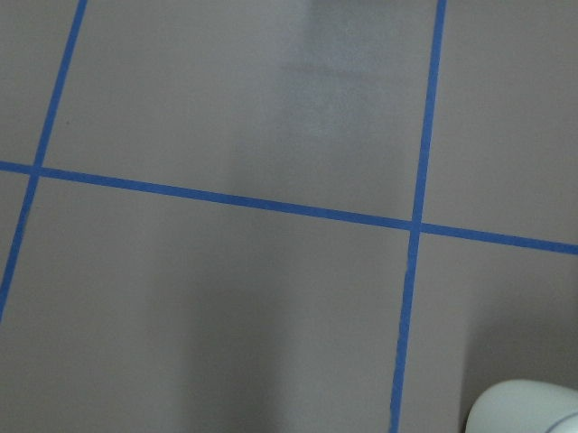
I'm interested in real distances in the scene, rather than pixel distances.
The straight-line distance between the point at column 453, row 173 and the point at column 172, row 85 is thirty-one centimetres.
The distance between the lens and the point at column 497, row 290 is forty-one centimetres.
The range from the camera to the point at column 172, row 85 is forty-five centimetres.
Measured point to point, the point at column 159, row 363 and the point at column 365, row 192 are twenty-seven centimetres apart.
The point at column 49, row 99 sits forty-five centimetres from the camera.
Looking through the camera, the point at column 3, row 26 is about forty-seven centimetres away.
